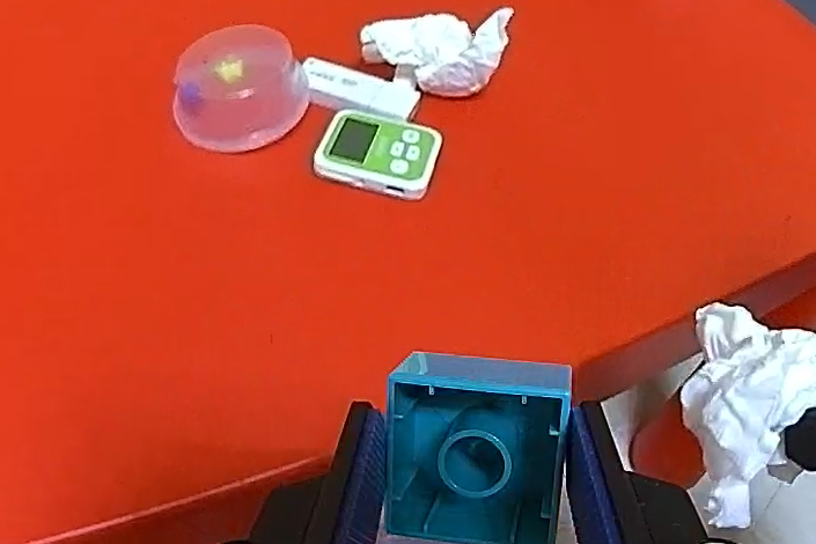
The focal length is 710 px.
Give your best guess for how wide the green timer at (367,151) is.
Approx. 4.8 cm.
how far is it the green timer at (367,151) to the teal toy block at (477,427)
Approx. 18.6 cm.
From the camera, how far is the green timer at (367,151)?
Approx. 28.4 cm.
